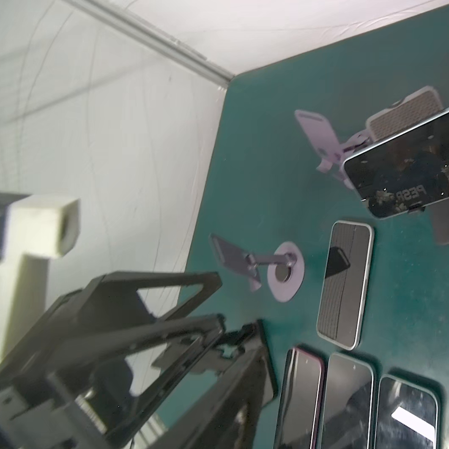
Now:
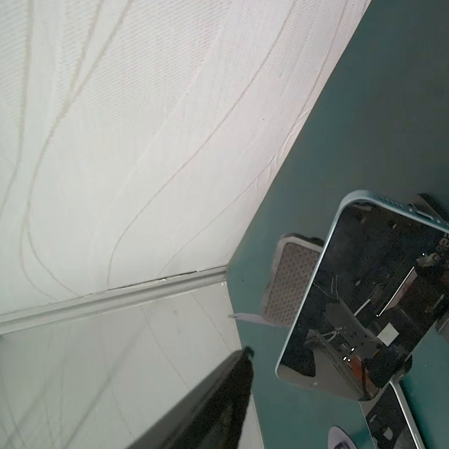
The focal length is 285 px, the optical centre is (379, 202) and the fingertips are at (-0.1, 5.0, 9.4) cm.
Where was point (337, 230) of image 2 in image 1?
out of view
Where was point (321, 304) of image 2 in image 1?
[419, 138]
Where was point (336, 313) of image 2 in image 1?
[420, 150]
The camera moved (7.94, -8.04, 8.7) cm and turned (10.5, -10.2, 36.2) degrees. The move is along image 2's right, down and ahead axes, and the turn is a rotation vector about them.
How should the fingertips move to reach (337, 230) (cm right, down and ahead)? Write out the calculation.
Same point in image 1: out of view, so can't triangulate
Estimated depth ~ 12.6 cm
Right of the camera = (x - centre x) * depth / focal length = (337 - 379) * 12.6 / 285 = -1.9 cm
Down from the camera = (y - centre y) * depth / focal length = (230 - 202) * 12.6 / 285 = 1.2 cm
From the fingertips = (right, down, depth) - fingertips = (-1.9, 1.2, 12.6) - (-0.1, 5.0, 9.4) = (-1.8, -3.8, 3.2) cm
Would closing now pinch that exact spot? no
